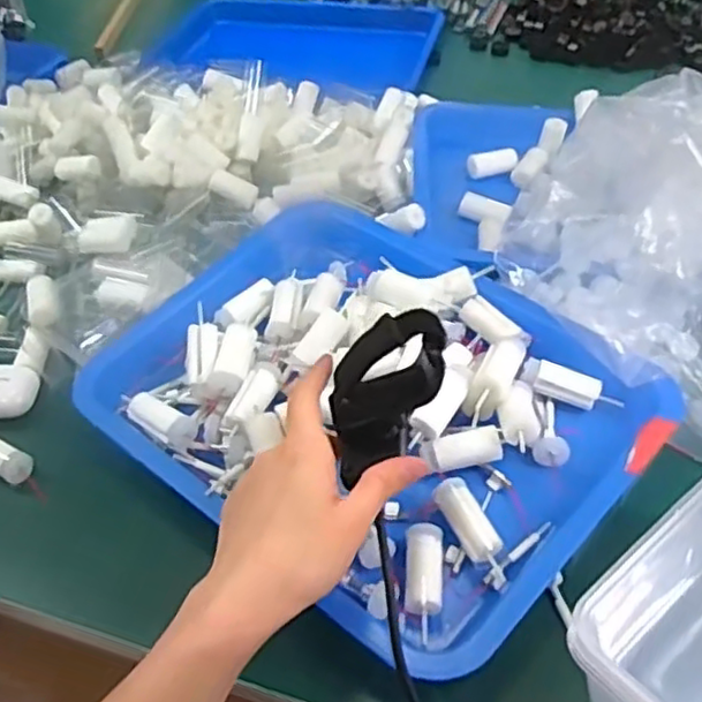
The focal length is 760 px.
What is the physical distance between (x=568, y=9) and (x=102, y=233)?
0.65 metres

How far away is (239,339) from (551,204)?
26.2 centimetres

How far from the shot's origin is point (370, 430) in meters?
0.41

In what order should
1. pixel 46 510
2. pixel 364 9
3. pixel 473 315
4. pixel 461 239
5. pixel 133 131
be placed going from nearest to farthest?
pixel 46 510 → pixel 473 315 → pixel 461 239 → pixel 133 131 → pixel 364 9

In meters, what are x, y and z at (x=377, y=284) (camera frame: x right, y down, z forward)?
(0.017, -0.043, 0.503)

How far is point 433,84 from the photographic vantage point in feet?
3.00

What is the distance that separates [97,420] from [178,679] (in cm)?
22.8

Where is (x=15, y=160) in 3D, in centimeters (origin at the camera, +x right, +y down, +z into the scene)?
(-31.7, -17.9, 70.7)

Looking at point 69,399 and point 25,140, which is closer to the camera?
point 69,399

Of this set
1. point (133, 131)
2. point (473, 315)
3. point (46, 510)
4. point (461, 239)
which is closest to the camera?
point (46, 510)

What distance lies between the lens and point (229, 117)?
72.3 centimetres

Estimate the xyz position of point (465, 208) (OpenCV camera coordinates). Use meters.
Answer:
(0.094, -0.119, 0.647)

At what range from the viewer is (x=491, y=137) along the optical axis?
726 millimetres

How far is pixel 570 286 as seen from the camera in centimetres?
57.8

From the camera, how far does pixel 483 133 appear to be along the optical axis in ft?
2.39

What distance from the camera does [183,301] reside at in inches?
21.96

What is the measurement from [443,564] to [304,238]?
278 mm

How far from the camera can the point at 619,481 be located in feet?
1.43

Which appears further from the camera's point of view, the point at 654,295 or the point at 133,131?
the point at 133,131

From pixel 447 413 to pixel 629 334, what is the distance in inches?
5.03

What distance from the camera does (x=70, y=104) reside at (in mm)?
731

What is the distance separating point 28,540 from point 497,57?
782 millimetres

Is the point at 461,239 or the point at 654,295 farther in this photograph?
the point at 461,239
